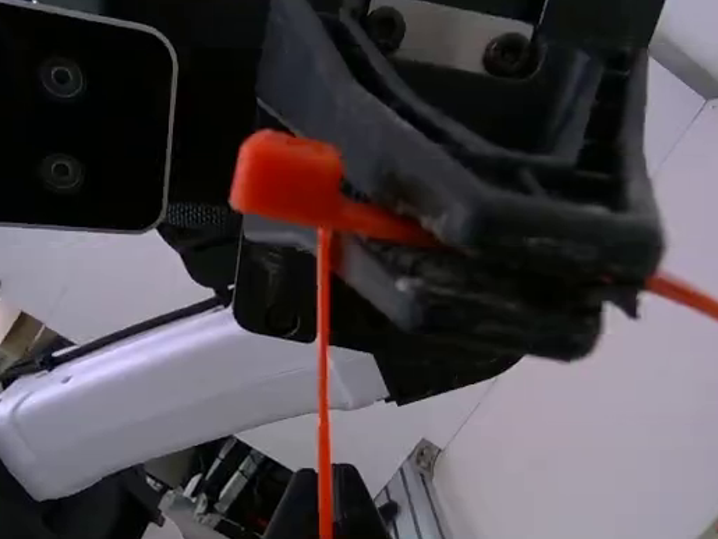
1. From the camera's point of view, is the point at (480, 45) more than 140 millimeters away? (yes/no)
No
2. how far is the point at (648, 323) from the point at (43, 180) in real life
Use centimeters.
Close to 63.6 centimeters.
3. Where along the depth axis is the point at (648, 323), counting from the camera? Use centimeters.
61.0 centimeters from the camera.
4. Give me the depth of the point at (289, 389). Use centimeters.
It's roughly 22.1 centimeters from the lens.
